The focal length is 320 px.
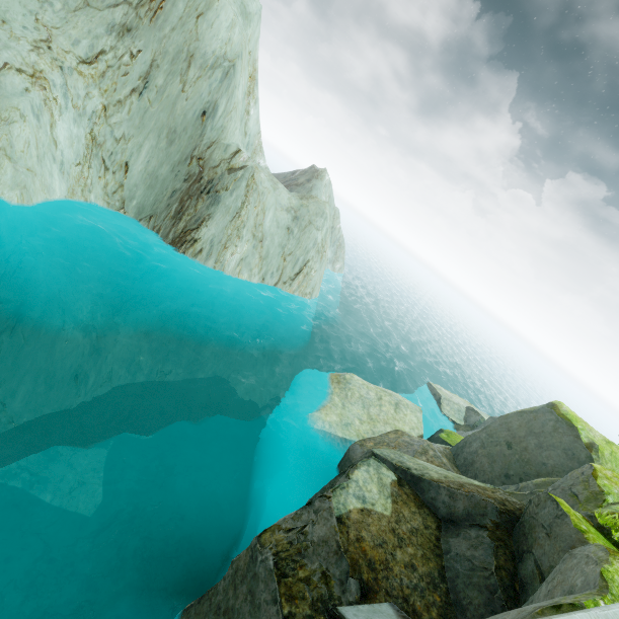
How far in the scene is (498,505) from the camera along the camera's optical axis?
21.2 feet

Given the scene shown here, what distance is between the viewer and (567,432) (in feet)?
37.0

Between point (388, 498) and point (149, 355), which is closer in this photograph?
point (388, 498)

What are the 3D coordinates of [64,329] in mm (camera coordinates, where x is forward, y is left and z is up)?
(15007, 11318, -932)

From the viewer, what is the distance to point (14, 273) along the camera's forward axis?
1385 centimetres

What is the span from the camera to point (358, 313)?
195ft

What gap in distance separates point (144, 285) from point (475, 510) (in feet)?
59.3

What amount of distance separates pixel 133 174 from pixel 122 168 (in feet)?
1.86

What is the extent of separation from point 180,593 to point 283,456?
4.95m

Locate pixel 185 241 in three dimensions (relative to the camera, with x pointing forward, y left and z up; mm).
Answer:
(18768, 7141, 3923)

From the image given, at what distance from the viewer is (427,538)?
606 cm

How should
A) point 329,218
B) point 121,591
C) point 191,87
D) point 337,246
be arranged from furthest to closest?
point 337,246, point 329,218, point 191,87, point 121,591

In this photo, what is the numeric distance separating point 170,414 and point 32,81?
17.0 meters

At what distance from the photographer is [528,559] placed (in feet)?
17.6

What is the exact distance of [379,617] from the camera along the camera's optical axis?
3.22 metres

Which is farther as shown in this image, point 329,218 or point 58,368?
point 329,218

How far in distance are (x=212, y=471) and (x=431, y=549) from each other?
10.1 metres

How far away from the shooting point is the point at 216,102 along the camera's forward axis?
17996 millimetres

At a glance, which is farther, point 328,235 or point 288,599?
point 328,235

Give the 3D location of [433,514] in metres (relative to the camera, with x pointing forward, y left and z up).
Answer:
(6.65, -2.54, -4.22)

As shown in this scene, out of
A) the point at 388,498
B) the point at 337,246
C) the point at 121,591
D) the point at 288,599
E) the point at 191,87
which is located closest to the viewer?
the point at 288,599

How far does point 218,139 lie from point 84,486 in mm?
17531

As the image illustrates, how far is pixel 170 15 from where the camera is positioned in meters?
16.4
